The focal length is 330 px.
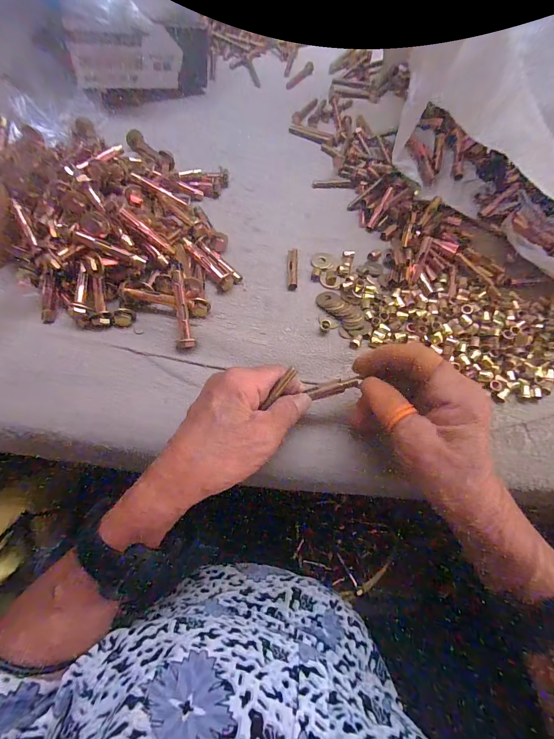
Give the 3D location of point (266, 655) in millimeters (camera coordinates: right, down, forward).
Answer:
(-7, 188, 215)

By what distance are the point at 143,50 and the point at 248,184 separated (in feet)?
0.633

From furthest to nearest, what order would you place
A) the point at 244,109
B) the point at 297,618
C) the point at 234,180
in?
the point at 244,109 > the point at 234,180 > the point at 297,618

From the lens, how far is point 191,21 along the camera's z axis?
39.4 centimetres

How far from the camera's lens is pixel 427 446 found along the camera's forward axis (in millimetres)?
195

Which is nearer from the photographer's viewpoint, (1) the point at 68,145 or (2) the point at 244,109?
(1) the point at 68,145

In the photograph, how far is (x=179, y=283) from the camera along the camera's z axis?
273 mm

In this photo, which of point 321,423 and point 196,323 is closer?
point 321,423

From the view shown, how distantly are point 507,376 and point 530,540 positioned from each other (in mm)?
142

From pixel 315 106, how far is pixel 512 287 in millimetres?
351

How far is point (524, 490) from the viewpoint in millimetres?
260

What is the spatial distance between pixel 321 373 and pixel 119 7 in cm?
42.6

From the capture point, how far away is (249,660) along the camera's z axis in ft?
0.674

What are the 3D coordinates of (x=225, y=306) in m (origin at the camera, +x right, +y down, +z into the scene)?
(-0.048, -0.059, 0.310)

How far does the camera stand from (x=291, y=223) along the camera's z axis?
369 mm

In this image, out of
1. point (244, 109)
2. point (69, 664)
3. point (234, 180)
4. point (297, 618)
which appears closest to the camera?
point (69, 664)

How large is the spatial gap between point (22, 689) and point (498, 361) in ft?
1.310

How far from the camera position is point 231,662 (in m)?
0.200

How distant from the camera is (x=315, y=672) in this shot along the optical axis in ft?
0.703

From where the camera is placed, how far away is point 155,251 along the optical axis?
0.299m

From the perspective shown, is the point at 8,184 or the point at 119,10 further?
the point at 119,10

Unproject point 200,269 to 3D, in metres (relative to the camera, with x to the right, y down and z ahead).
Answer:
(-0.074, -0.097, 0.318)

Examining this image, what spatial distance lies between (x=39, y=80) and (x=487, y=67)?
1.525 feet
